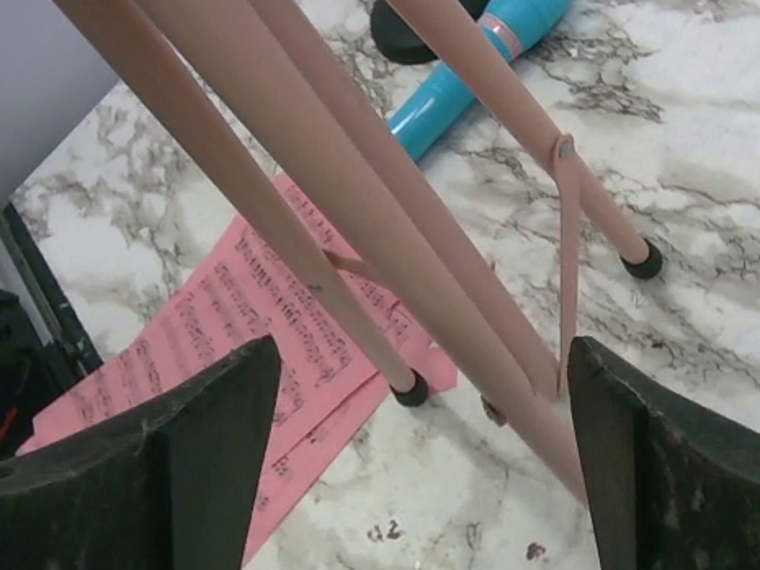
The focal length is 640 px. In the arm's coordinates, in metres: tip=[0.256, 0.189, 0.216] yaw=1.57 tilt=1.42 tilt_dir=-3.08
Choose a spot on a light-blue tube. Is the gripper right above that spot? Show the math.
Light-blue tube: at (527, 8)
Where the gripper would land: (518, 435)
Offset right in the image ~ 0.001 m
Offset up in the image ~ 0.313 m
Image right, in the arm's axes = (cos(yaw), sin(yaw)) = (cos(1.57), sin(1.57)) = (0.001, 1.000)
Image up, in the arm's axes = (-sin(yaw), cos(yaw)) = (-1.000, 0.001)
Move = offset right * image right + offset up * image up = 0.001 * (0.001, 1.000) + 0.313 * (-1.000, 0.001) = (-0.313, 0.001) m
Goal = tip + move = (0.256, 0.189) + (-0.313, 0.001) = (-0.057, 0.190) m
Length of the move = sqrt((-0.313)**2 + 0.001**2) = 0.313 m
Lined up (within 0.02 m)? 0.313 >= 0.02, so no
